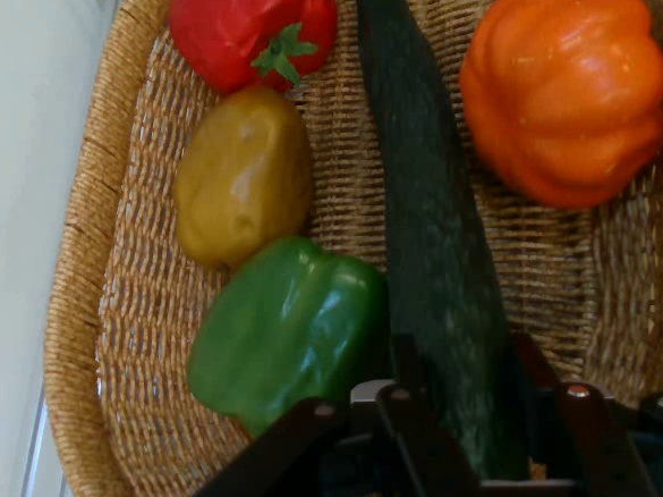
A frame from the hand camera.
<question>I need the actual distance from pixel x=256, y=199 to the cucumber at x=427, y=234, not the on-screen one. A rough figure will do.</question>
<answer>0.10 metres.</answer>
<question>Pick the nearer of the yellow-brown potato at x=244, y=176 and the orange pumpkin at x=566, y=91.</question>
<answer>The orange pumpkin.</answer>
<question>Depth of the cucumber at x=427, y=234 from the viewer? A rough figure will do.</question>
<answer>0.23 metres.</answer>
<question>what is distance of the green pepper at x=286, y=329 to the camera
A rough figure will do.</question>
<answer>0.25 metres.</answer>
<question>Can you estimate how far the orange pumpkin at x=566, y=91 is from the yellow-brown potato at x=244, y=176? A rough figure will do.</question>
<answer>0.14 metres.</answer>
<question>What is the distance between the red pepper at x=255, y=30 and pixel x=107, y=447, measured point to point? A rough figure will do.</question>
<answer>0.19 metres.</answer>
